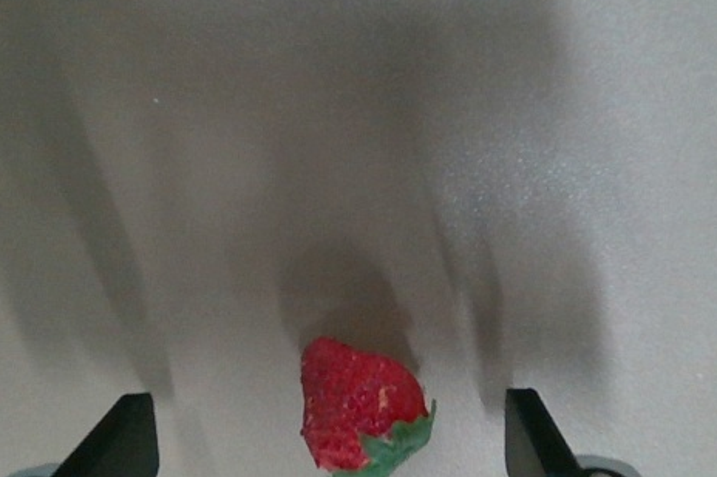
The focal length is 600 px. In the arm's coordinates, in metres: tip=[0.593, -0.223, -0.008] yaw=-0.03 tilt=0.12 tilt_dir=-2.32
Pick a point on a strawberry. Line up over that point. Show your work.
Strawberry: pixel (365, 419)
Going straight down, the gripper lands at: (332, 431)
Offset right in the picture ~ 0.012 m
Offset up in the picture ~ 0.022 m
Picture right, in the arm's axes = (cos(yaw), sin(yaw)) = (cos(-0.03), sin(-0.03)) = (1.000, -0.030)
Picture up, in the arm's axes = (-sin(yaw), cos(yaw)) = (0.030, 1.000)
Move = offset right * picture right + offset up * picture up = 0.012 * (1.000, -0.030) + 0.022 * (0.030, 1.000) = (0.013, 0.022) m
New position = tip + move = (0.593, -0.223) + (0.013, 0.022) = (0.606, -0.201) m
Distance to move = sqrt(0.013**2 + 0.022**2) = 0.026 m
Lined up before moving (within 0.02 m)? 0.026 >= 0.02, so no
